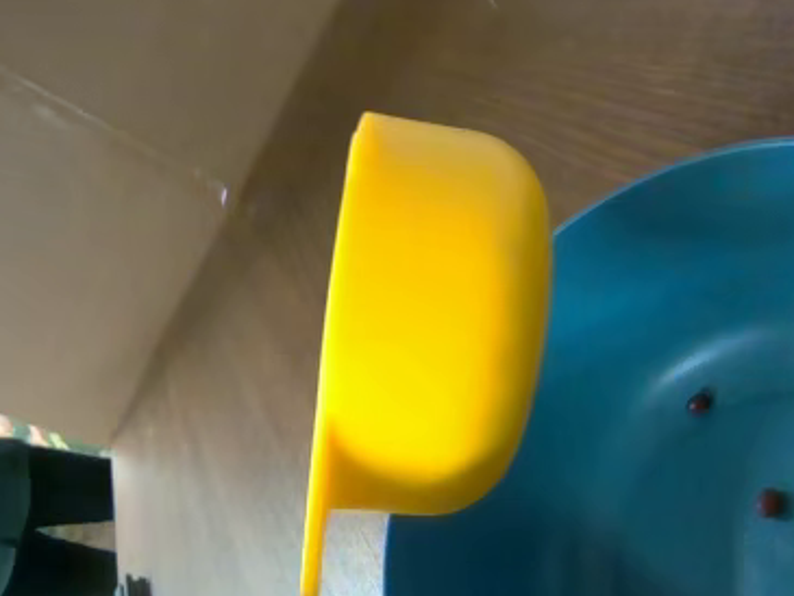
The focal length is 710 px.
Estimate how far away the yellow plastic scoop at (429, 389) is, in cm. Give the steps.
True size ≈ 2.9 cm
Edges: (321, 374), (530, 404)
Size in pixels = sqrt((530 - 321)^2 + (404 - 374)^2) = 211 px
Depth = focal length * true size / size in pixels = 710 * 2.9 / 211 = 9.8 cm
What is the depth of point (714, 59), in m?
0.318
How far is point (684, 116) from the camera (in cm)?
32.1
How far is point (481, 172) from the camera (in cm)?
9.7
